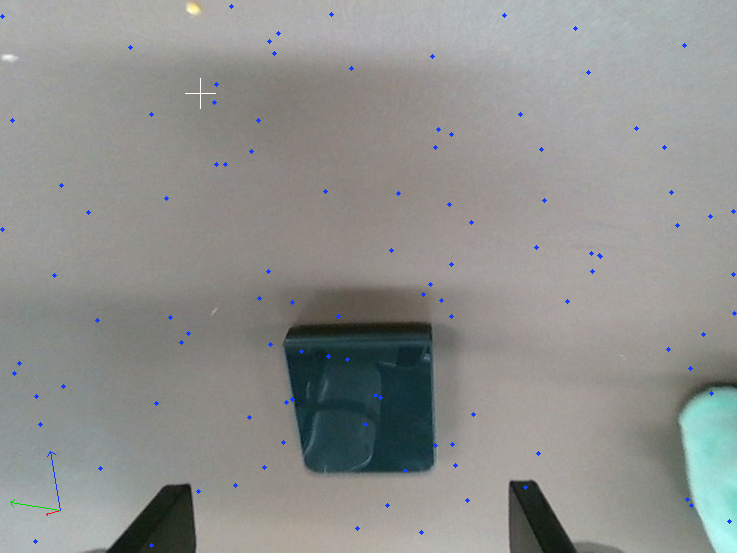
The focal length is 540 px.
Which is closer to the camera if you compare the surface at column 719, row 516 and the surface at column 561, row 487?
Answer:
The surface at column 719, row 516
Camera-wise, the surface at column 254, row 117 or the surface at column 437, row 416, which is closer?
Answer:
The surface at column 254, row 117
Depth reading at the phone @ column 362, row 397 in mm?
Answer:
260 mm
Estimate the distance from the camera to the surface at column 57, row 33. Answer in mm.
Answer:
223 mm
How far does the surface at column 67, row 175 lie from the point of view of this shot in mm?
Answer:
247 mm
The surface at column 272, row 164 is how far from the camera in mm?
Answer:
236 mm
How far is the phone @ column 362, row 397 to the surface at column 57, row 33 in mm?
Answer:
203 mm
